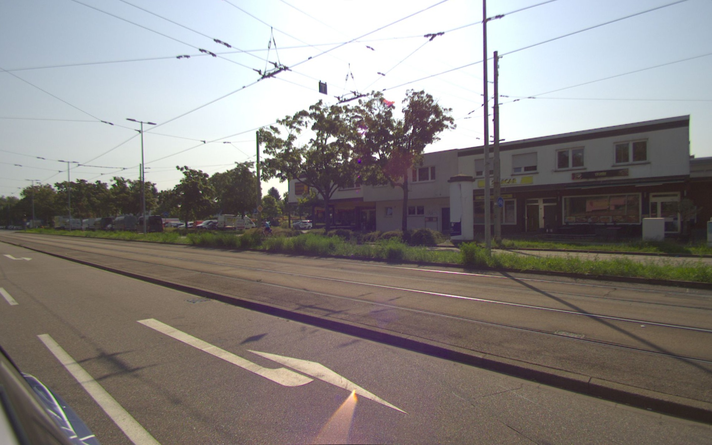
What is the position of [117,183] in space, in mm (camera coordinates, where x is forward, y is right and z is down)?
(64617, -40707, -6408)

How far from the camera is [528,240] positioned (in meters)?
24.7

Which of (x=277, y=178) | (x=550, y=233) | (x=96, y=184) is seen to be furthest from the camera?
(x=96, y=184)

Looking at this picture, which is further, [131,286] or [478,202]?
[478,202]

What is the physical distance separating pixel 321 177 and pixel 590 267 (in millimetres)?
22018

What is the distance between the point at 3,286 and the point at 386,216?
1204 inches

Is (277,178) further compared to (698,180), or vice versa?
(277,178)

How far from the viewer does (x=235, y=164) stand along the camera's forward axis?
5158cm

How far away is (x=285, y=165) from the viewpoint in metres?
30.7

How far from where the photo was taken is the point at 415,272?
10851mm

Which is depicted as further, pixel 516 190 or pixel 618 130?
pixel 516 190

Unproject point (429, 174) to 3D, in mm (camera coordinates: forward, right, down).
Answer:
(31902, 6790, -3899)

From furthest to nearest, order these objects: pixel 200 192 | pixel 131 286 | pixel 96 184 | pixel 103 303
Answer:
pixel 96 184, pixel 200 192, pixel 131 286, pixel 103 303

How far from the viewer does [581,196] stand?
85.1 feet

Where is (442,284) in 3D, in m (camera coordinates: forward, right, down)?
(8.59, 2.13, 1.44)

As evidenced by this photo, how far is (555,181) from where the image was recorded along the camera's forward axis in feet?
82.7

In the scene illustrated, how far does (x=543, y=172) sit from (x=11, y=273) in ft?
93.8

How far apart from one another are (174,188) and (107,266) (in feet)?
136

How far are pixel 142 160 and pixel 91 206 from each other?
180 ft

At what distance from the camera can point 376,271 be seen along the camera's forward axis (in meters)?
11.2

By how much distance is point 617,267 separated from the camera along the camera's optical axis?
9.10 metres

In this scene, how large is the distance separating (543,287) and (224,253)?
15.7 meters

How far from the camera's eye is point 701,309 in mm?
6001
